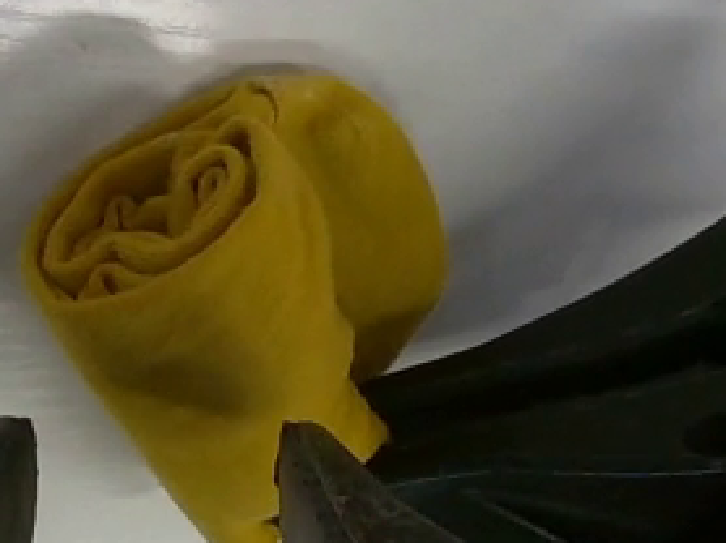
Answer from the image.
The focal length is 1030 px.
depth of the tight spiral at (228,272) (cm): 15
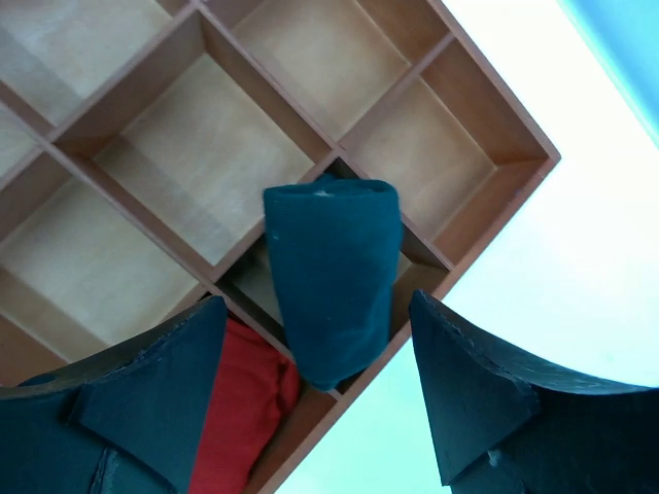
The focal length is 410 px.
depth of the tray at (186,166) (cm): 21
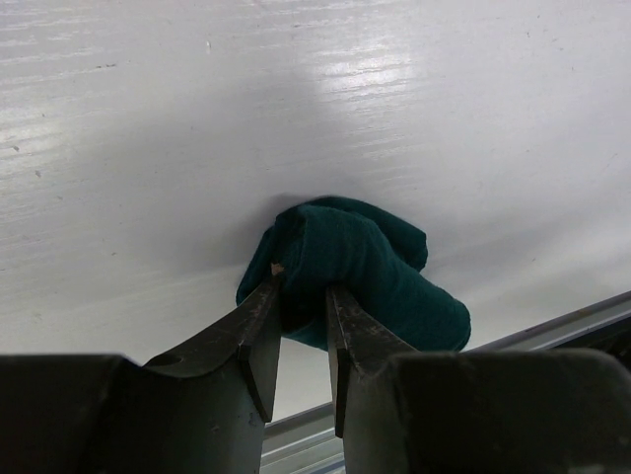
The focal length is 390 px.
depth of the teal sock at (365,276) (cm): 14
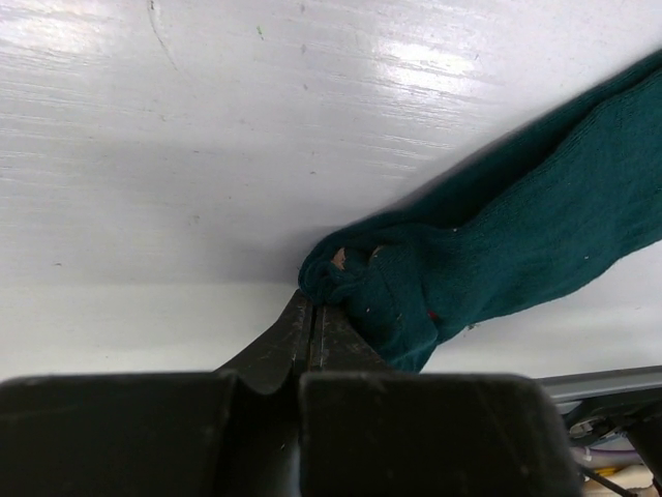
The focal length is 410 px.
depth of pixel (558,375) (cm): 29
